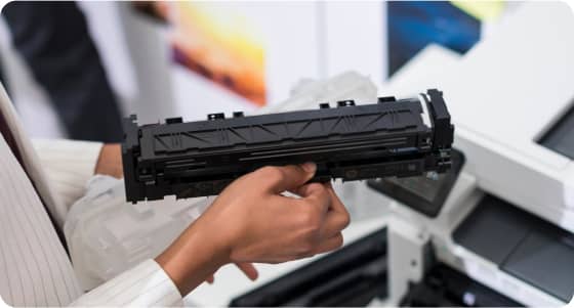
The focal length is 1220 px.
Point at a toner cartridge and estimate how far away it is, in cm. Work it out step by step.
Location: (285, 144)
Edges: (125, 160), (451, 129)
Span in pixels = √((451 − 125)² + (160 − 129)²) = 327 px
Real span ≈ 32.0 cm
Distance from the camera = focal length × real span / span in pixels = 1220 × 32.0 / 327 = 119.4 cm
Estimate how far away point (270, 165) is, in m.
1.203
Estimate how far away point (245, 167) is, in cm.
119.9
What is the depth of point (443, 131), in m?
1.210
